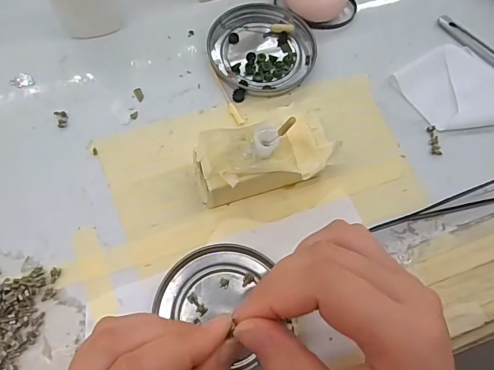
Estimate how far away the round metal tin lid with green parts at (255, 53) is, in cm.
30.4
